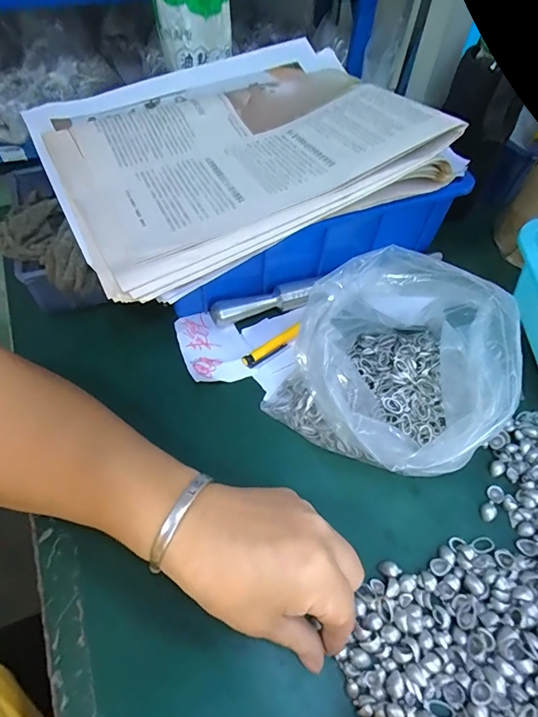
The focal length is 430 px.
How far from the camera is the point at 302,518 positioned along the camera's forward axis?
0.225 m

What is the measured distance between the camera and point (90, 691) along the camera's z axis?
0.235 m

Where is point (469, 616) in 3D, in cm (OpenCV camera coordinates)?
(12.1, 15.5, 25.8)

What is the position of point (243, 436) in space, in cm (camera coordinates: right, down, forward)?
(-1.9, 5.9, 32.6)

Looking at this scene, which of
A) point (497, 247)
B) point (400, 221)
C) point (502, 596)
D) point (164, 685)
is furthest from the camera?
point (497, 247)

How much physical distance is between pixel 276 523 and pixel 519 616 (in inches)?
6.37

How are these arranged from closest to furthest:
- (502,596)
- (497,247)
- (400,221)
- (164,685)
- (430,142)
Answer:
1. (164,685)
2. (502,596)
3. (430,142)
4. (400,221)
5. (497,247)

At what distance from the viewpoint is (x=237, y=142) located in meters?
0.353

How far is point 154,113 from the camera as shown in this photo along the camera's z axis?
14.48 inches

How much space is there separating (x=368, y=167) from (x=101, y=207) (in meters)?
0.197

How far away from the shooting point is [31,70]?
1.678 metres

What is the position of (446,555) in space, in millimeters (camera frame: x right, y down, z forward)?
(116, 129, 281)

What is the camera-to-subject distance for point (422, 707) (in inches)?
9.28

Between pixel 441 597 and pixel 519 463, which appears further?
pixel 519 463

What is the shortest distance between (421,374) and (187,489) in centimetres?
20.5

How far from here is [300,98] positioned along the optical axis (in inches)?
15.75

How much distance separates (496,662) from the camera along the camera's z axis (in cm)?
24.5

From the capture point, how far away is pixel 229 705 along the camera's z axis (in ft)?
0.767

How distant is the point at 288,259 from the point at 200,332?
0.351 ft

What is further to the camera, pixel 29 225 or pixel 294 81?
pixel 294 81

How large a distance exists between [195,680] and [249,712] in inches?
1.33

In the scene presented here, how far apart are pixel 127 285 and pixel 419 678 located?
0.943 ft

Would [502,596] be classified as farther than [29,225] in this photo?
No
